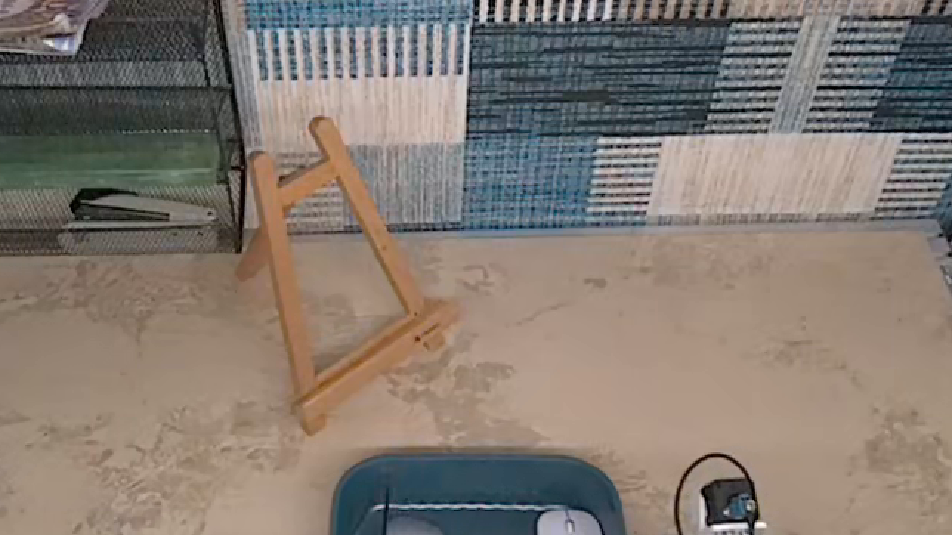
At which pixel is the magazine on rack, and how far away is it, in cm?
(27, 11), 88.8 cm
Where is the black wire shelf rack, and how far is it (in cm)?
(110, 139), 112.1 cm
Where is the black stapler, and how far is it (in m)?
(92, 204), 1.107 m
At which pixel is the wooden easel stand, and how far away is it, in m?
(427, 324), 1.088 m
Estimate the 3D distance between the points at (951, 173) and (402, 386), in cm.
64.6
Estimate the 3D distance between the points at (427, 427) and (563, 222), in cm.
33.1
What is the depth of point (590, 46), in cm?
108.9
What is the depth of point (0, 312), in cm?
116.8
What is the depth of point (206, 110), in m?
1.129
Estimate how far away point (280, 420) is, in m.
1.073
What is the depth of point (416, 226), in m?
1.259
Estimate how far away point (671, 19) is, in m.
1.070
